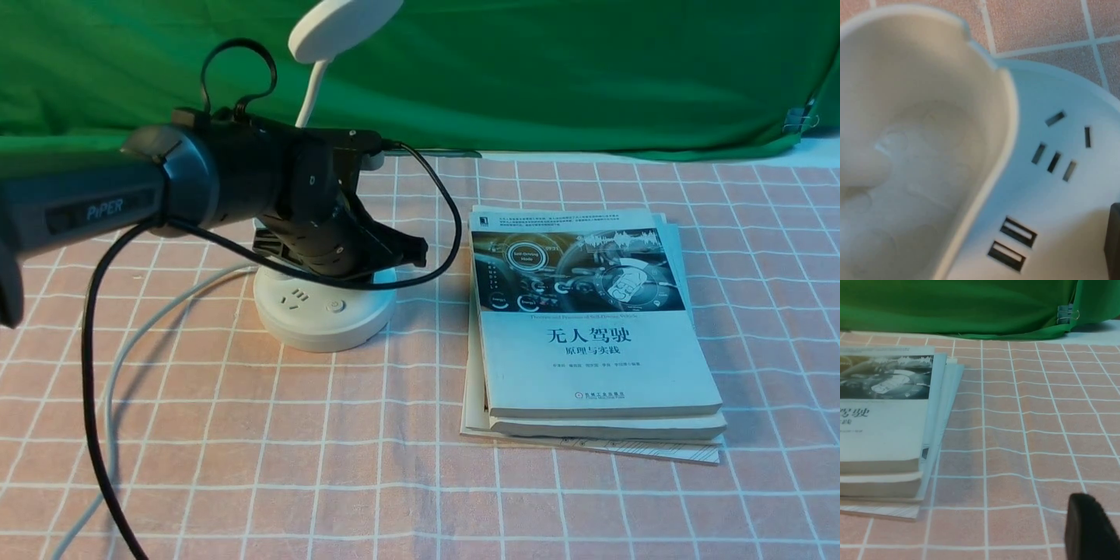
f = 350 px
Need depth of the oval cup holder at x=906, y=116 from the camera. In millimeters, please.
Around 120 mm
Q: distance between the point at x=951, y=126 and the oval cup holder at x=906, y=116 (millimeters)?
Around 15 mm
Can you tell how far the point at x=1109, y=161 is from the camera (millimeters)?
Around 118 mm
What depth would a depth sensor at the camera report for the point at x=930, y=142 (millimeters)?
Around 120 mm
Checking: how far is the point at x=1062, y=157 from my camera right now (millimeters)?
Around 118 mm
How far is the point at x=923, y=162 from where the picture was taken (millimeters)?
Around 119 mm
